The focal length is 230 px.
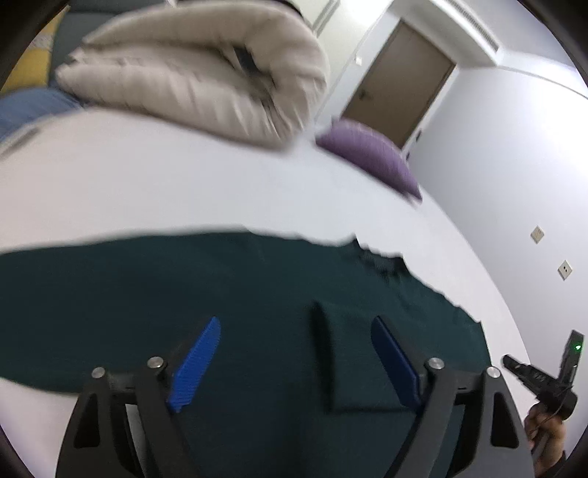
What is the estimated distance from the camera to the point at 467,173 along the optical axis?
5.129ft

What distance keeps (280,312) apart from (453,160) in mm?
2531

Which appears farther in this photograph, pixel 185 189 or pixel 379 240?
pixel 379 240

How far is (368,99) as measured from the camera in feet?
7.71

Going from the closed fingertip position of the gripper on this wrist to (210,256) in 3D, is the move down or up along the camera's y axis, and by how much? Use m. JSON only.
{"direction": "up", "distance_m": 0.031}

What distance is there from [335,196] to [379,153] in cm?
39.6

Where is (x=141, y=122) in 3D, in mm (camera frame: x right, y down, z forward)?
(-362, -308, 374)

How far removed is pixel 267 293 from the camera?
0.678 feet

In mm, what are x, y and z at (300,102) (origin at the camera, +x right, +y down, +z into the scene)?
(13, -312, 393)

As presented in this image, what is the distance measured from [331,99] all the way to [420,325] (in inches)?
111.35

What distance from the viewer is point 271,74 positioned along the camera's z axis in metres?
0.40

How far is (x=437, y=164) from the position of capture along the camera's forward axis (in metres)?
2.02

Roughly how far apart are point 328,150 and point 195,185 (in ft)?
2.00

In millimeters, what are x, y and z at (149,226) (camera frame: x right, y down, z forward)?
(-158, -28, 208)

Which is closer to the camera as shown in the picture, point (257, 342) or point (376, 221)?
point (257, 342)

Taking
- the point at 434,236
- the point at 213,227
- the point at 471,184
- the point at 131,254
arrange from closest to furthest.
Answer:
the point at 131,254 < the point at 213,227 < the point at 434,236 < the point at 471,184

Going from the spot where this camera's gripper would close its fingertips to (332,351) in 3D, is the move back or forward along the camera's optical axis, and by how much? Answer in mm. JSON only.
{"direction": "forward", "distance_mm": 49}

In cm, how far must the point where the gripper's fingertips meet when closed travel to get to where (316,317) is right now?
8.9

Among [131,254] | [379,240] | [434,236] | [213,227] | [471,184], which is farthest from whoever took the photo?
[471,184]

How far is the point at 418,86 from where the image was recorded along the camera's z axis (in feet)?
6.75

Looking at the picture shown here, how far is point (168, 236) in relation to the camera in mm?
196

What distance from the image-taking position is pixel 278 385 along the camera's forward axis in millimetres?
150

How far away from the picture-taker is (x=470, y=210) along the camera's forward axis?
1.46 metres

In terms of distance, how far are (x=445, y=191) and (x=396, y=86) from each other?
5.290ft

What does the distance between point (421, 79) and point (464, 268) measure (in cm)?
302.8

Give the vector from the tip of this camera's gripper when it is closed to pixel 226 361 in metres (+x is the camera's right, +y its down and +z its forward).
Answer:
(-0.049, 0.046, 0.017)

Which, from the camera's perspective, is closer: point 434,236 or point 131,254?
point 131,254
